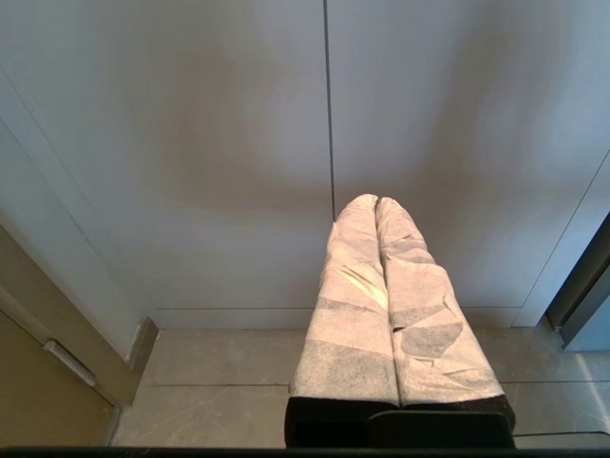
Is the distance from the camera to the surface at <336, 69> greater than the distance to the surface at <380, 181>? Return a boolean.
false
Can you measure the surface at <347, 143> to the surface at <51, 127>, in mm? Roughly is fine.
The vector from the surface at <347, 143> to the surface at <51, 127> has a length of 448 mm.
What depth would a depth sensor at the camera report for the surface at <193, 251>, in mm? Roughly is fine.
From the lens, the surface at <193, 251> is about 884 mm away.
